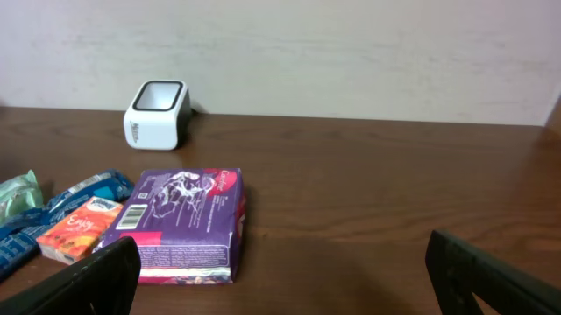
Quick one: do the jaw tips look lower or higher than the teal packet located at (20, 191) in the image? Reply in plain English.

The jaw tips are lower in the image.

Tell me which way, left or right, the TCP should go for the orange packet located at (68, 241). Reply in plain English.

Easy: left.

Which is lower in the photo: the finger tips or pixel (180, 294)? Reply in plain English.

In the photo, pixel (180, 294) appears lower than the finger tips.

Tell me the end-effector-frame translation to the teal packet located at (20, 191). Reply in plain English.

It's 0.293 m to the left, 0.097 m down and 0.200 m forward.

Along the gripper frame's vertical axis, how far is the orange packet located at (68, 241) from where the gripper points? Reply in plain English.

Move the gripper 0.116 m down.

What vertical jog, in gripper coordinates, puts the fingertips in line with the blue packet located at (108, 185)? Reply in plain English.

You'd move 0.105 m down.

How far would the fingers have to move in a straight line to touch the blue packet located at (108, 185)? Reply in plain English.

0.327 m away.

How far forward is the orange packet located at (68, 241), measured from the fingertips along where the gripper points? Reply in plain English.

I'd say 0.140 m.

